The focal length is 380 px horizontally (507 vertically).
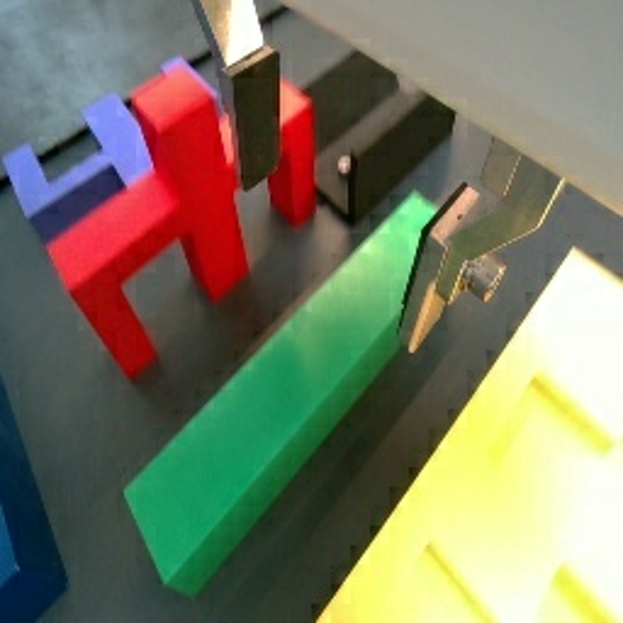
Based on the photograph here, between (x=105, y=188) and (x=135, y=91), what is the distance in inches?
4.50

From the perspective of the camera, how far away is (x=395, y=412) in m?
0.21

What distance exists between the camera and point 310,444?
0.20 metres

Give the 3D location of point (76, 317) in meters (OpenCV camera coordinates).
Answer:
(-0.153, 0.002, 0.255)

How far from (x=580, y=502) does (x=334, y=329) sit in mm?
114

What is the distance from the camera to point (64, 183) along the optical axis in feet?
0.89

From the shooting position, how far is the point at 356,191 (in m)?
0.25

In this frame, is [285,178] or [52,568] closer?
[52,568]

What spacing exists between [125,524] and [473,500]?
6.55 inches

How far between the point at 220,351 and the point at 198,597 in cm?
10.1

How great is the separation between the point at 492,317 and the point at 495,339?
0.01m

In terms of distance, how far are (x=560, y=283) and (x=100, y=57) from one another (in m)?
0.39

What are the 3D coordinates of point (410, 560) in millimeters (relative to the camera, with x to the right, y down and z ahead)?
(37, 64, 131)

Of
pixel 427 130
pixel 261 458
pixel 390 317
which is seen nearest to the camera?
pixel 261 458

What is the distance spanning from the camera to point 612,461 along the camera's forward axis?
0.486ft

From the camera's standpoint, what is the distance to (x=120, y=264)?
0.19 meters

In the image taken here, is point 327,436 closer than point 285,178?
Yes

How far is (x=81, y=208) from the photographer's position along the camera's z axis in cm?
28.0

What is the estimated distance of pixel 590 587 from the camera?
13.1 cm

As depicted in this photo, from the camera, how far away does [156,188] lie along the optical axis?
0.20m

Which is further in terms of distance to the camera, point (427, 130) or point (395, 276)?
point (427, 130)

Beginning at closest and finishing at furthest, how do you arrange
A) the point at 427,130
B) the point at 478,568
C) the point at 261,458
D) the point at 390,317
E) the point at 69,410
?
the point at 478,568
the point at 261,458
the point at 390,317
the point at 69,410
the point at 427,130

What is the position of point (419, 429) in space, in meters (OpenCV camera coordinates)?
(0.063, 0.047, 0.207)
